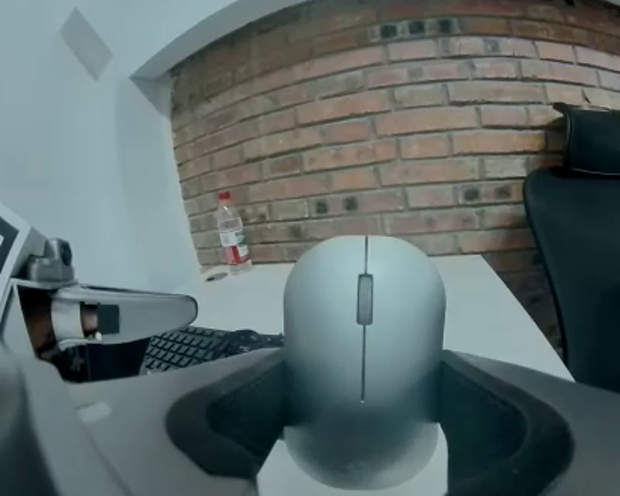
What's the range from the camera to the grey mouse near [364, 332], in millimetres? No need to be exact. Digits only. Answer: 72
which of point [477, 180] and point [573, 234] does the camera see from farther away Answer: point [477, 180]
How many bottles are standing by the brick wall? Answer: There is one bottle by the wall.
Of point [478, 311] and point [397, 443], which has the smaller depth? Answer: point [397, 443]
depth from camera for point [340, 434]
(Unit: millimetres) No need to be exact. Digits only. Answer: 69
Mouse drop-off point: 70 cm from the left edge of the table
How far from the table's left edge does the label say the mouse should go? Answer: 70 cm
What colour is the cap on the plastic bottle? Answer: Red
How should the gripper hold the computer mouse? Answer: Gently, by its two sides
